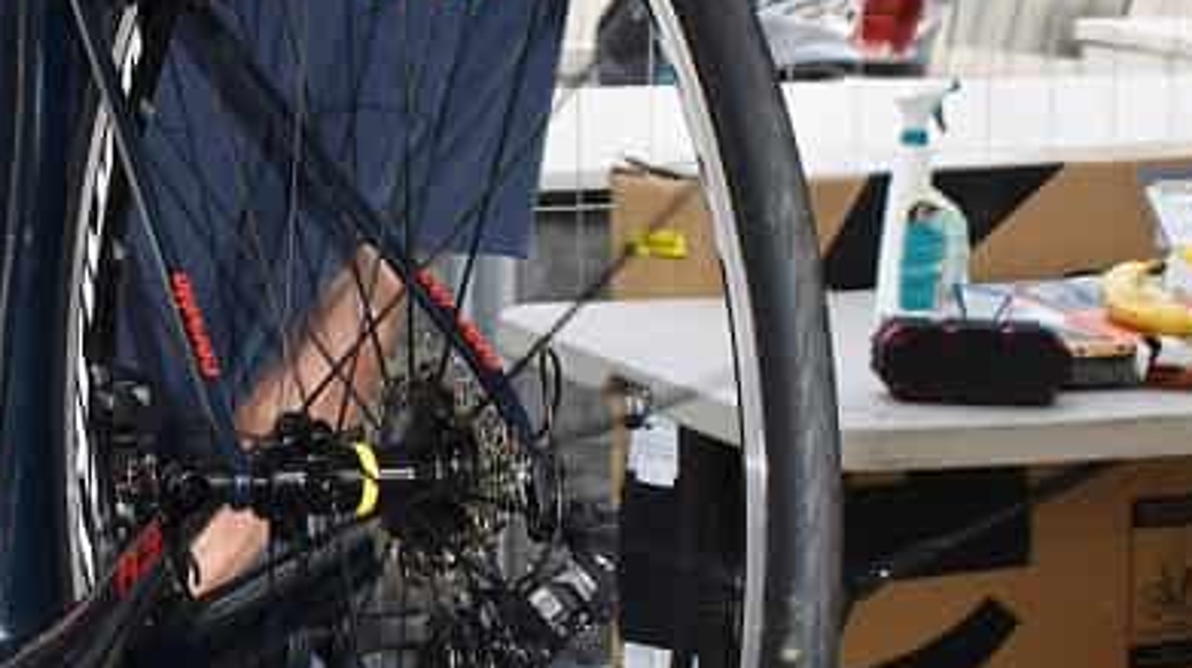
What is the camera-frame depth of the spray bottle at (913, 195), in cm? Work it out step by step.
Opposite edges: (940, 85), (920, 318)
Physical span parallel to the image plane ≈ 27.0 cm
Apparent span = √((940 - 920)² + (318 - 85)²) = 234 px
Focal length ≈ 3500 px
Depth = focal length × physical span / apparent span = 3500 × 27.0 / 234 = 403.8 cm
